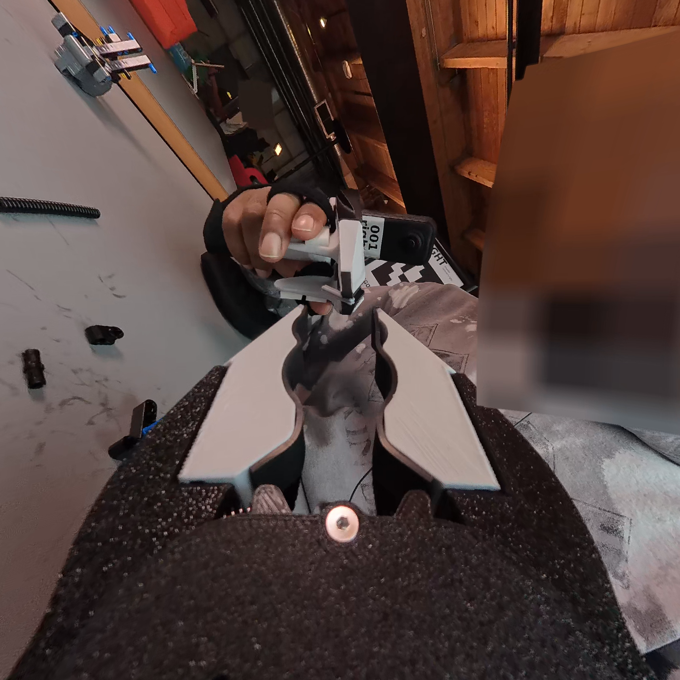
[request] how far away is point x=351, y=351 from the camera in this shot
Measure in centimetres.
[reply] 43.7
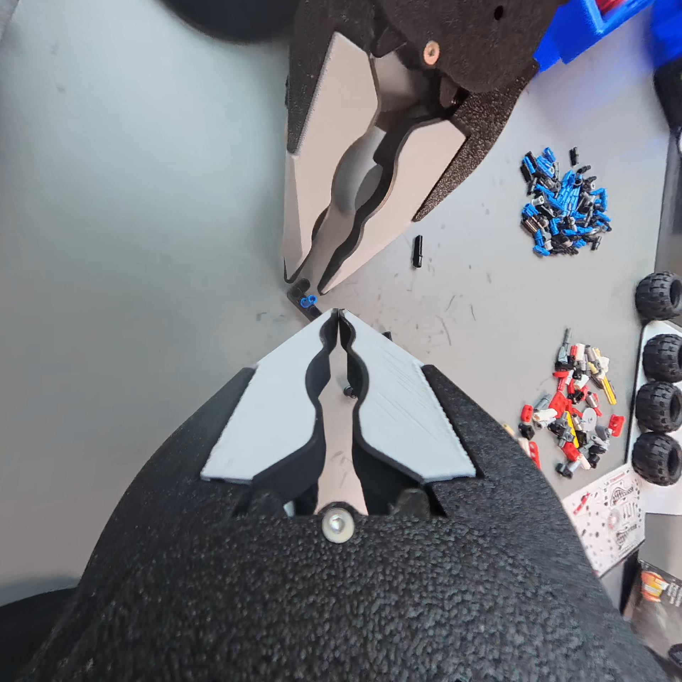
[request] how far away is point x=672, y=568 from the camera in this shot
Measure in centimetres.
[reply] 36.0
